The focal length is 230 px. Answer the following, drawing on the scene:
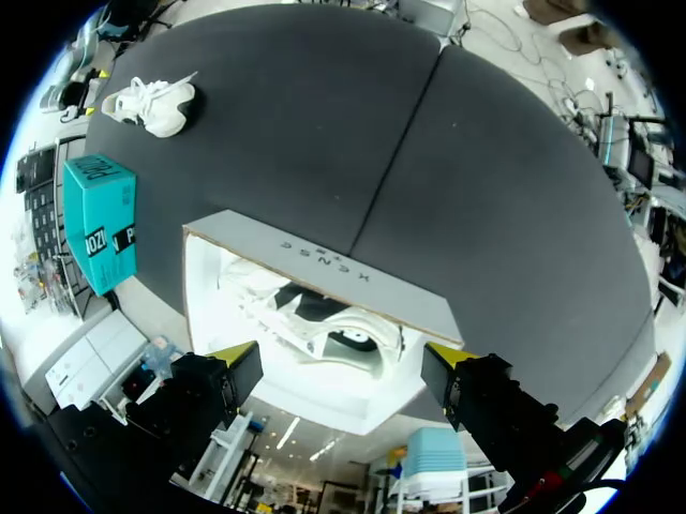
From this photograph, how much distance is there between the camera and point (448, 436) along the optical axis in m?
1.52

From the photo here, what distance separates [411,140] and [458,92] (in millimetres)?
106

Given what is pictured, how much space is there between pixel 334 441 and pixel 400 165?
279.6 cm

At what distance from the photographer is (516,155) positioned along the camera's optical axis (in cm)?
22.1

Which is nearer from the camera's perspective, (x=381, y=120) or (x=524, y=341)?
(x=381, y=120)

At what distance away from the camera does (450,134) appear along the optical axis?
0.767ft

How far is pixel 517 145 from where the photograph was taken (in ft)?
0.70

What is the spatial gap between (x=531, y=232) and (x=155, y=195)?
69.6 centimetres

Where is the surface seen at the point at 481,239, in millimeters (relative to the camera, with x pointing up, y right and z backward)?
(33, 195, -276)

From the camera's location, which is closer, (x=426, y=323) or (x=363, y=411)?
(x=426, y=323)

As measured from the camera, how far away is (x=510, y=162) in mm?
227

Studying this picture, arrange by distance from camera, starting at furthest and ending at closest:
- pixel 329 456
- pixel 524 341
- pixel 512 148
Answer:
pixel 329 456 > pixel 524 341 > pixel 512 148

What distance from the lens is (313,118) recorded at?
25.5 cm

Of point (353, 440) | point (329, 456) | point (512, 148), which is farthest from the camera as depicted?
point (329, 456)

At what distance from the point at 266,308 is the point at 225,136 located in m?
0.27

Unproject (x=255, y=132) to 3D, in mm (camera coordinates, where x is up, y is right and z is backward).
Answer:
(191, -128, -272)

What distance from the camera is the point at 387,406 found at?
1.098 ft

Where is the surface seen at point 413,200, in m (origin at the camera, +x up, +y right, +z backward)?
(0.081, 0.090, -0.277)

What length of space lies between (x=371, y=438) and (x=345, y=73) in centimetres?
269.2

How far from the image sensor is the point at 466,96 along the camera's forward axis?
207mm

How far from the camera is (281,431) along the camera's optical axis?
208.6 cm

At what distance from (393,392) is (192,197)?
0.50 m

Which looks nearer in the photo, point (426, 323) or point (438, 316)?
point (426, 323)
